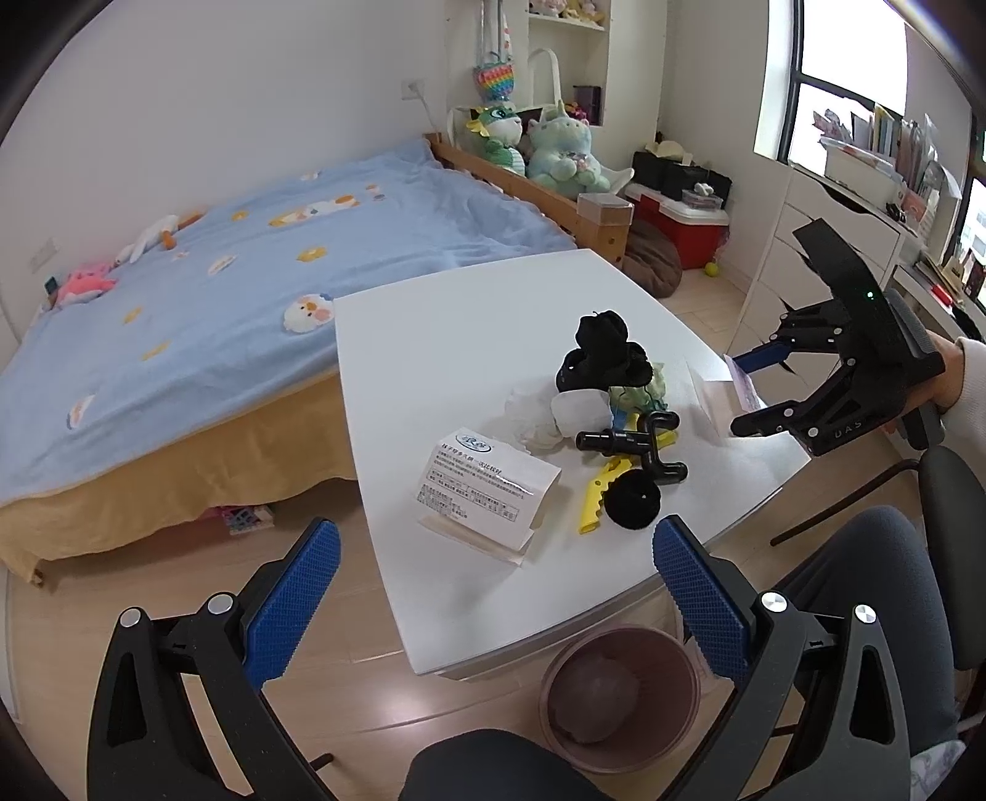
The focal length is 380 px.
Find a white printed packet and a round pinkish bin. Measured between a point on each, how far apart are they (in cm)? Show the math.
White printed packet: pixel (487, 487), depth ≈ 19.0 cm
Round pinkish bin: pixel (620, 697), depth ≈ 46.8 cm
Offset in the image plane ≈ 46.5 cm
Depth offset = 46.8 - 19.0 = 27.8 cm
Straight-line distance = √(offset in the image plane² + depth offset²) = √(46.5² + 27.8²) = 54.2 cm
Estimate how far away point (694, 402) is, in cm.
29.1
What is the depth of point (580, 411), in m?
0.236
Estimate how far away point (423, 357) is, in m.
0.326
